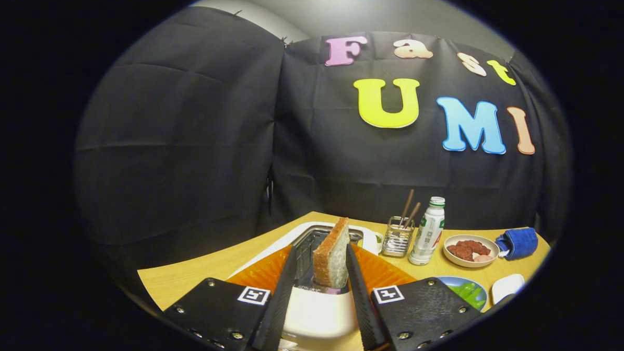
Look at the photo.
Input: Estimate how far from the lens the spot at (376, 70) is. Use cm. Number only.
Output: 63.1
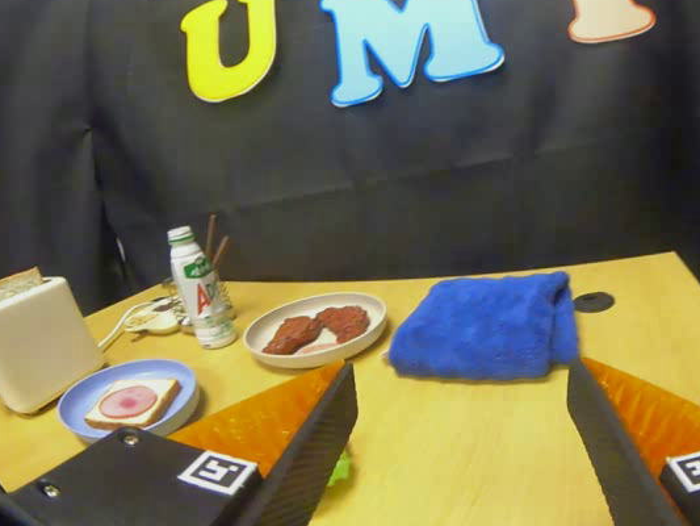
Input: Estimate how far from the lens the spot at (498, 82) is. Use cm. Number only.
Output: 50.9
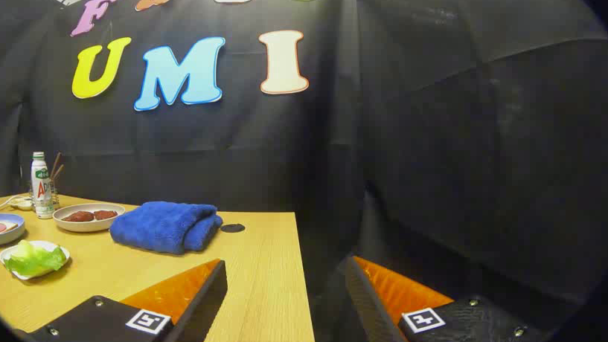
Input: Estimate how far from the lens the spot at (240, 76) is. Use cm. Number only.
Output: 59.5
